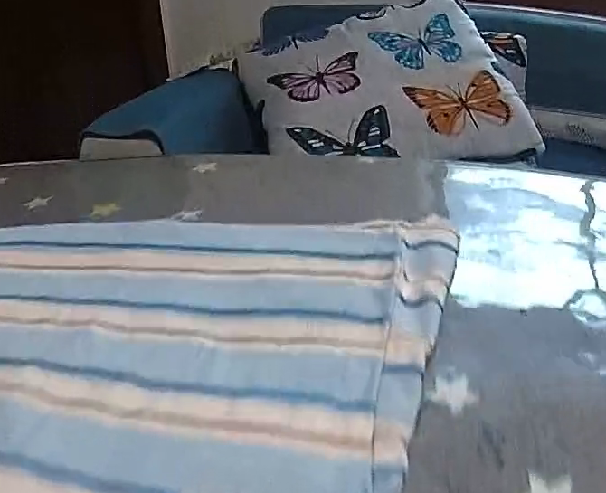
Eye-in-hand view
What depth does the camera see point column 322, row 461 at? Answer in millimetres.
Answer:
234 mm
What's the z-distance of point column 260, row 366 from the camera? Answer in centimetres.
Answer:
29.6 cm
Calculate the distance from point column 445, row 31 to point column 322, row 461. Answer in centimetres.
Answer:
152.6 cm
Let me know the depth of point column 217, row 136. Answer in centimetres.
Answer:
155.4 cm
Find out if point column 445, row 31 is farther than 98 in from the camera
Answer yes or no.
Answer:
no
